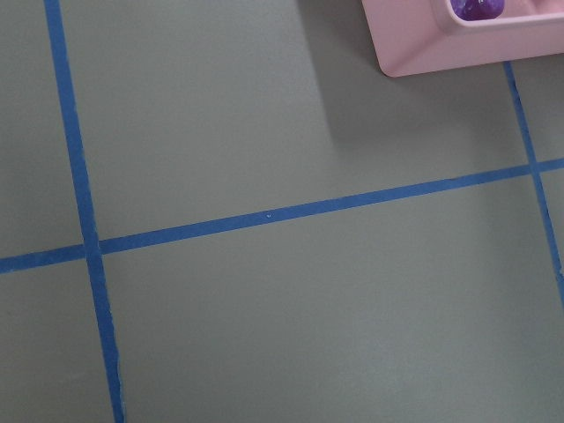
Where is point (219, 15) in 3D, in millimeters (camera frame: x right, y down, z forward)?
(-50, -160, 330)

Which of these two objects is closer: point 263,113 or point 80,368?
point 80,368

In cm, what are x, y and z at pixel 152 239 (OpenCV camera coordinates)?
(-9.5, 1.8, 29.9)

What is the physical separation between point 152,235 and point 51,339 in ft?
0.312

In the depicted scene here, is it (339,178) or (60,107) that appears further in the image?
(339,178)

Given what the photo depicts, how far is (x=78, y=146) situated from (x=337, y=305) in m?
0.229

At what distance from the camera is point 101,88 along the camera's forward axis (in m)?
0.300

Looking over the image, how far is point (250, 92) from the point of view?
13.00 inches

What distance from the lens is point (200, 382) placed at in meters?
0.298

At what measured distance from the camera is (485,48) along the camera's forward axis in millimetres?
326

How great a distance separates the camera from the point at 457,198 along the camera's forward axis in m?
0.374

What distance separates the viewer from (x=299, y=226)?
330mm

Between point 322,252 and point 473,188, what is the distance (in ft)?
0.532

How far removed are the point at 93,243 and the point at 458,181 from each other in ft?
1.022

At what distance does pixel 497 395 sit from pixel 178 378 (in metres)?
0.280

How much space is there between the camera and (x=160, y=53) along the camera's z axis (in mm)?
314

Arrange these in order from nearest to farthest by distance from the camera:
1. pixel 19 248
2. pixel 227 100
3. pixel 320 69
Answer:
1. pixel 19 248
2. pixel 227 100
3. pixel 320 69

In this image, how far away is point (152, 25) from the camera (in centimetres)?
31.4

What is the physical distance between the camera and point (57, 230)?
283mm

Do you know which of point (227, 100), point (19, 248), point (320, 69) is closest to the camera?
point (19, 248)

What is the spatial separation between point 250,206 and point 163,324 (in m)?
0.108

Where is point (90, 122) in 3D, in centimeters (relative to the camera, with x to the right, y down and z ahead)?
(-13.9, -6.6, 29.5)

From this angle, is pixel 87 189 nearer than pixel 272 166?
Yes
